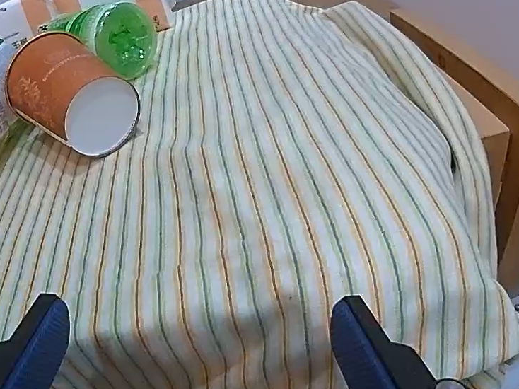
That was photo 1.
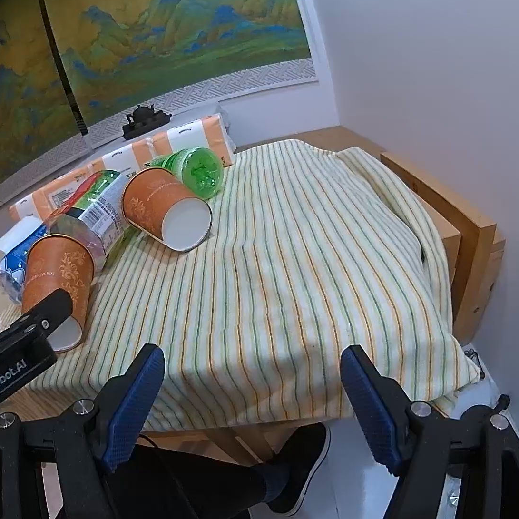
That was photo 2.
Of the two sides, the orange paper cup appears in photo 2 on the left.
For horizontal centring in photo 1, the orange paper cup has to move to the right.
